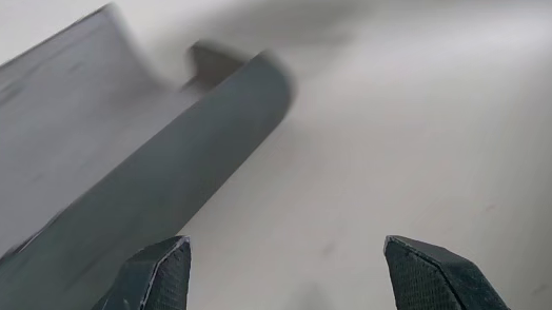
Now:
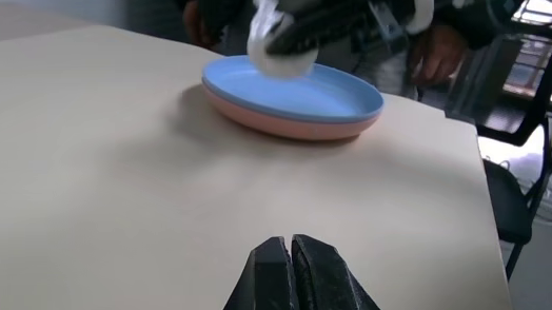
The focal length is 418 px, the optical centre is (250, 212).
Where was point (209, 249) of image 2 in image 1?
[382, 21]
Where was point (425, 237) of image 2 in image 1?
out of view
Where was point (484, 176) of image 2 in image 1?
out of view
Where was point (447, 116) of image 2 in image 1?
out of view
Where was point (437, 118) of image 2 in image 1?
out of view
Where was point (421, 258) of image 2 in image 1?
out of view
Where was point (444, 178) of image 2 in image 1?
out of view
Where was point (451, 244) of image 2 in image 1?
out of view
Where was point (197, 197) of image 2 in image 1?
out of view
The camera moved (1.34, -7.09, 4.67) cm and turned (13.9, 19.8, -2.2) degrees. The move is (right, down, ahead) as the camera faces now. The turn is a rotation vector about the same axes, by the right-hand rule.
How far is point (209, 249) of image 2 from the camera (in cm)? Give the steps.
Match in image 1: (382, 21)
Lens distortion: small
Corrected for the turn = (382, 21) rotated by (-13.9, -19.8, 2.2) degrees = (233, 142)
Parallax in y = 142 - 249 = -107 px
Pixels from centre = 142 - 212 = -70 px
Depth = (focal length × move down - pixels from centre × move ahead) / parallax = (418 × (-7.09) - (-70) × 4.67) / (-107) = (-2963.62 - (-326.9)) / (-107) = -2636.72 / (-107) = 24.6 cm
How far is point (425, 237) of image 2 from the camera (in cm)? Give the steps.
Match in image 1: out of view, so can't triangulate
Estimated depth ≈ 28.6 cm
